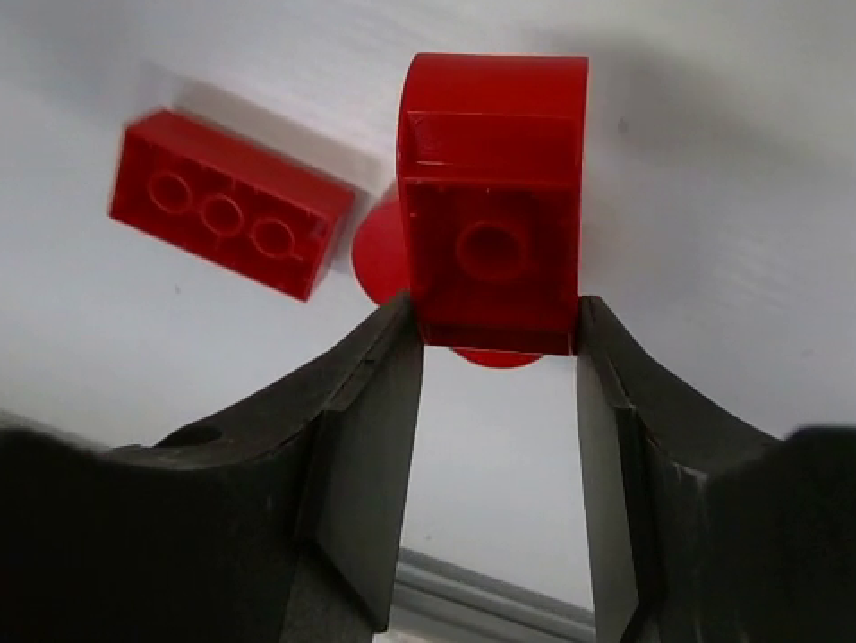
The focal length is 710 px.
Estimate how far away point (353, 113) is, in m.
0.205
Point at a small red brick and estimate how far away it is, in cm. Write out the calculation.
Position in the image: (493, 197)
Edges: (400, 203), (580, 211)
Apparent size = sqrt((580 - 400)^2 + (211 - 203)^2) = 180 px
Physical size ≈ 3.3 cm
Depth = focal length * physical size / apparent size = 710 * 3.3 / 180 = 13.0 cm
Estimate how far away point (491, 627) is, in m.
0.295
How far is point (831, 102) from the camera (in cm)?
19.0
